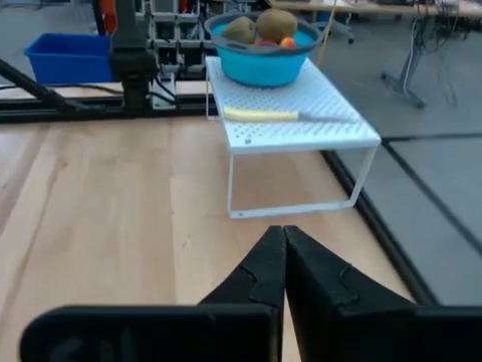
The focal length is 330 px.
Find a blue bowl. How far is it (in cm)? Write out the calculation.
Position in the image: (258, 65)
Edge pixels: (217, 50), (311, 50)
Apparent span = 311 - 217 = 94 px
Actual span ≈ 14.9 cm
Distance from the camera = focal length × actual span / apparent span = 330 × 14.9 / 94 = 52.3 cm
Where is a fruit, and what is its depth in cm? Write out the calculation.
Position in the image: (275, 24)
Edge pixels: (257, 20), (296, 31)
Apparent span = √((296 - 257)² + (31 - 20)²) = 41 px
Actual span ≈ 6.6 cm
Distance from the camera = focal length × actual span / apparent span = 330 × 6.6 / 41 = 53.1 cm
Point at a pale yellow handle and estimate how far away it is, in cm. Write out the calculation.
Position in the image: (238, 115)
Edge pixels: (224, 113), (298, 119)
Apparent span = √((298 - 224)² + (119 - 113)²) = 74 px
Actual span ≈ 11.0 cm
Distance from the camera = focal length × actual span / apparent span = 330 × 11.0 / 74 = 49.1 cm
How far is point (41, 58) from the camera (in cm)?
201.6
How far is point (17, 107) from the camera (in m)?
0.67
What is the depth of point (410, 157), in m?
2.25
